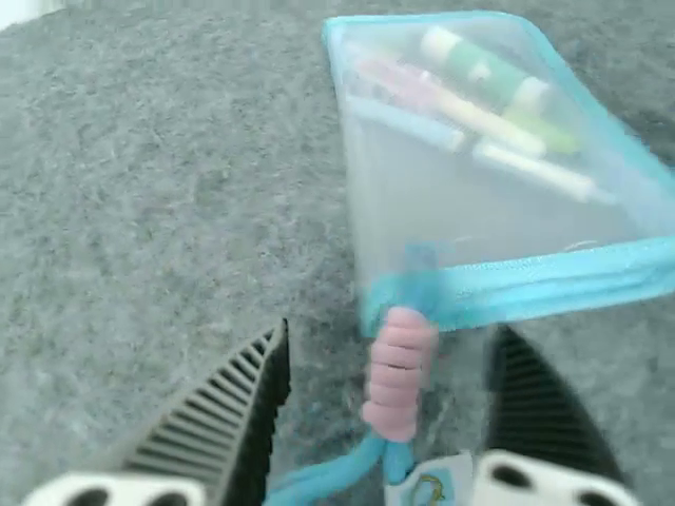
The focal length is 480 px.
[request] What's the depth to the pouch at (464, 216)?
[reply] roughly 20.5 cm
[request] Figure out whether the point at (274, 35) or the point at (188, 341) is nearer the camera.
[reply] the point at (188, 341)
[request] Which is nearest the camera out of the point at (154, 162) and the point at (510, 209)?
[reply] the point at (510, 209)
